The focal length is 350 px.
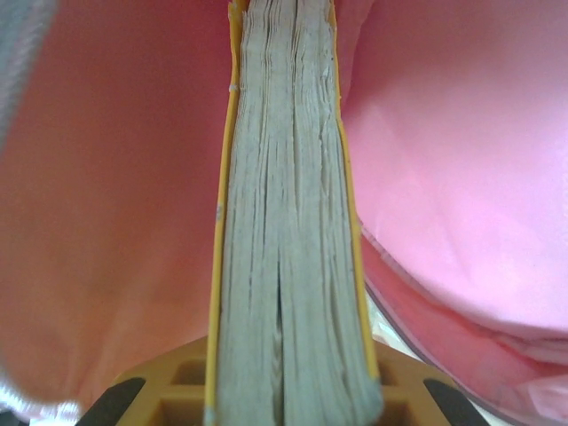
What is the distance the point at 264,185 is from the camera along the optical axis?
0.217 ft

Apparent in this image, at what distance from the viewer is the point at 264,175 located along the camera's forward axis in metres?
0.067

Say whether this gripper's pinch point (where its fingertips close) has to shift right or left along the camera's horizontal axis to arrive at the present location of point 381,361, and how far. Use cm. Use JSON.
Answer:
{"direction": "right", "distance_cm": 1.9}

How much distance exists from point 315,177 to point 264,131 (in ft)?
0.047

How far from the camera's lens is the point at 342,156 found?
7.0 centimetres

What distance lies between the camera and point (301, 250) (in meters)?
0.062

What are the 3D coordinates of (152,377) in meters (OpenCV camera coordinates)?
(-0.024, 0.030, 0.063)

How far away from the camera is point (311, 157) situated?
6.9cm

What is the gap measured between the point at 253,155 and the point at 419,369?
0.052 meters

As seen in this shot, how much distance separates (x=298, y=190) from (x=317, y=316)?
0.023 metres

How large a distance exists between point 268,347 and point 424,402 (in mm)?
27

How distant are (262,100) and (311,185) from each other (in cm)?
2.2

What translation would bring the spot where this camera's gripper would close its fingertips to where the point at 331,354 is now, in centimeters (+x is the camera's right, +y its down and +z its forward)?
(0.7, -1.1, -3.8)

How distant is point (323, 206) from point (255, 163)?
1.6cm

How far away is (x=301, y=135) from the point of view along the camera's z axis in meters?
0.070

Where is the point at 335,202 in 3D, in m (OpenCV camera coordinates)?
(0.010, -0.002, 0.066)

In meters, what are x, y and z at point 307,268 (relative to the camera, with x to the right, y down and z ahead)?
(0.004, 0.010, 0.061)

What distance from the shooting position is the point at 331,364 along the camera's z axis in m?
0.055

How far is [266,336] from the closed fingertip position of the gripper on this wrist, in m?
0.040

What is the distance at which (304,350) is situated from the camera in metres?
0.055

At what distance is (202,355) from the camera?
0.231 ft
